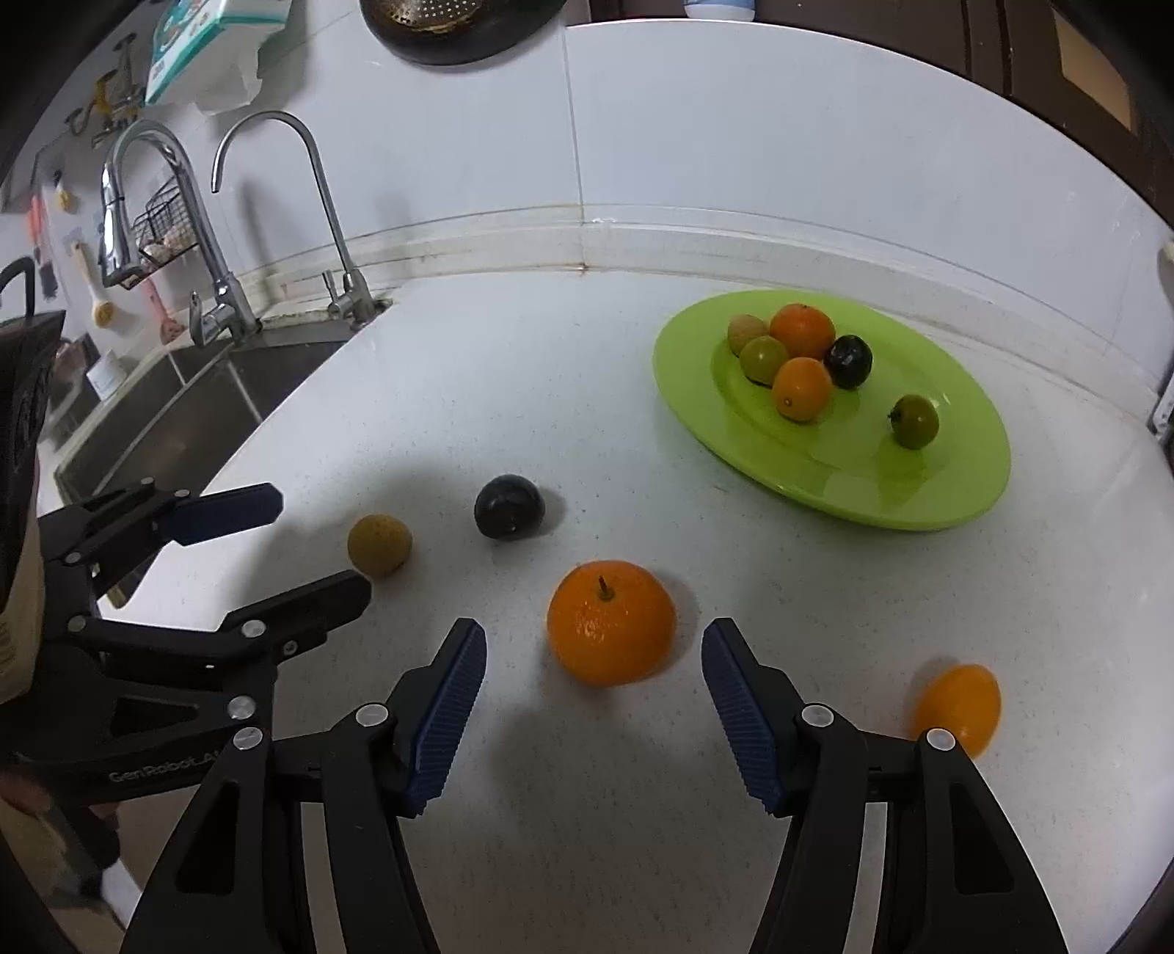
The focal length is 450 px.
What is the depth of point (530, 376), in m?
0.265
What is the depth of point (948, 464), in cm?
17.8
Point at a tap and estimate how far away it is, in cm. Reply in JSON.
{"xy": [356, 303], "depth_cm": 37.8}
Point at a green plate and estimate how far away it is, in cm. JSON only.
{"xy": [841, 465], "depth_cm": 18.9}
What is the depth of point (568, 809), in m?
0.115
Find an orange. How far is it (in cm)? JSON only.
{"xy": [609, 617], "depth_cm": 12.3}
